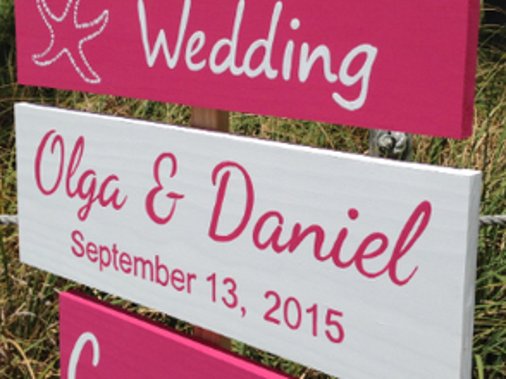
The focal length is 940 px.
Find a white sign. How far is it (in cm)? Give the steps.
Location: (264, 243)
Opposite edges: (19, 167), (470, 309)
Size in pixels = sqrt((470 - 19)^2 + (309 - 167)^2) = 473 px
Physical size: about 54.1 cm
Distance from the camera = focal length * physical size / size in pixels = 940 * 54.1 / 473 = 107.5 cm
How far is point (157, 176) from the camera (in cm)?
116.4
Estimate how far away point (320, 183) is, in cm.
103.7
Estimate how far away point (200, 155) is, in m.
1.126
